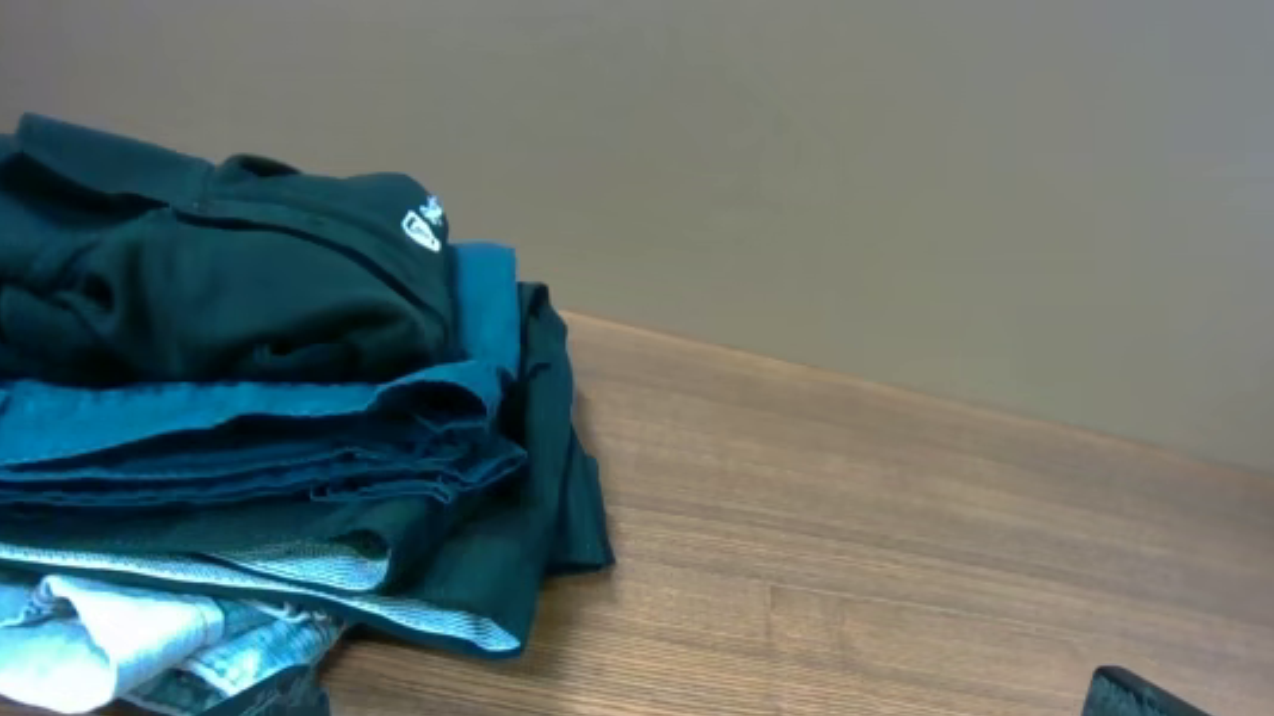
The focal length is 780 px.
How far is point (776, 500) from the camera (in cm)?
45.6
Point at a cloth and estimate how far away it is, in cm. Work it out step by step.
Position in the image: (67, 643)
Opposite edges: (131, 698), (147, 589)
Size in the image = sqrt((147 - 131)^2 + (698 - 589)^2) = 110 px
Real size ≈ 3.3 cm
Distance = focal length * real size / size in the image = 780 * 3.3 / 110 = 23.4 cm
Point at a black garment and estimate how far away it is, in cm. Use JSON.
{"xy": [151, 266], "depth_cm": 26.6}
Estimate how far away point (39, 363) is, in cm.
26.4
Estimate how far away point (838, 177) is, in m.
0.554
